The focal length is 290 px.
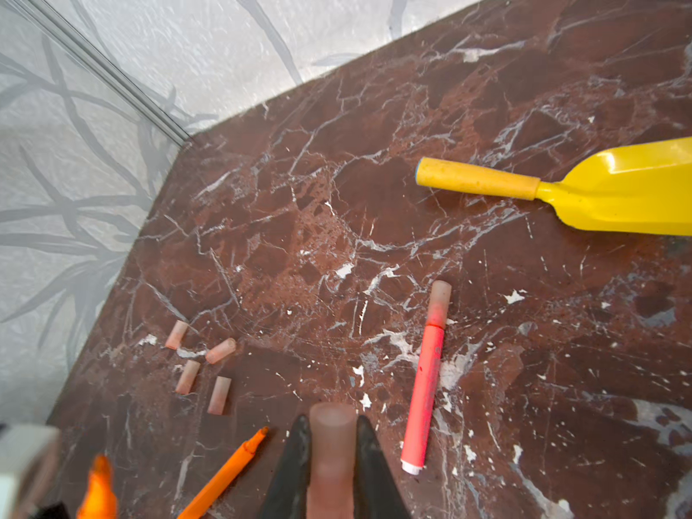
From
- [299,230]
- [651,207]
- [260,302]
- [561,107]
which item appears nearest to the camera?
[651,207]

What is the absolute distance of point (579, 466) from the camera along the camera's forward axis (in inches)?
7.12

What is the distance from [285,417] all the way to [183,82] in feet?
2.29

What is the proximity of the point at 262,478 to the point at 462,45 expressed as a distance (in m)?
0.52

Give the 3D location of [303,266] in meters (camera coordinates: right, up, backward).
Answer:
(-0.053, -0.008, -0.351)

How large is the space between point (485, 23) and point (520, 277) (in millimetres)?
327

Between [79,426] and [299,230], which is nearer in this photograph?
[299,230]

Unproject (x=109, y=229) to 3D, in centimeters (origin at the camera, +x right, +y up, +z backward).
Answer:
(-53.8, 6.5, -62.8)

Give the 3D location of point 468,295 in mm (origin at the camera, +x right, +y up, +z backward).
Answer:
(101, -29, -251)

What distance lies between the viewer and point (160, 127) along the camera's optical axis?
0.72m

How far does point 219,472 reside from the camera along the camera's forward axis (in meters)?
0.27

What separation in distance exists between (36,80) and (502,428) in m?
0.89

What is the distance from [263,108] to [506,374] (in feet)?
1.94

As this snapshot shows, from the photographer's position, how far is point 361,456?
0.243 ft

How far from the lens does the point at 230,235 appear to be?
0.45 meters

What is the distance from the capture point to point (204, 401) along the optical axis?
0.33m

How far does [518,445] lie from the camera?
0.645 ft

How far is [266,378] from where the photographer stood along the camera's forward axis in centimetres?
30.7

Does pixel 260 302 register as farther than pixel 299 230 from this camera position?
No

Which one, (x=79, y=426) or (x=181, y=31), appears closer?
(x=79, y=426)

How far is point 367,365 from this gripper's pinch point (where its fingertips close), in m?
0.18

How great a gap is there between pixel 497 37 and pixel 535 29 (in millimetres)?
38

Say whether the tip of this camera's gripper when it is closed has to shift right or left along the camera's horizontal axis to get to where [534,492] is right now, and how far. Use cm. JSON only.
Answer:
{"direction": "right", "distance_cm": 12.1}

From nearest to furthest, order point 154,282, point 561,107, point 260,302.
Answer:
point 561,107 → point 260,302 → point 154,282

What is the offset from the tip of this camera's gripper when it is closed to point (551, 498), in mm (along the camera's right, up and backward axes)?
(129, -81, -86)

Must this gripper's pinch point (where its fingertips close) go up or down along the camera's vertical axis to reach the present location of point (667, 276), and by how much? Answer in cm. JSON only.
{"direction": "up", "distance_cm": 4.1}

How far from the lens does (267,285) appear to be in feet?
1.20
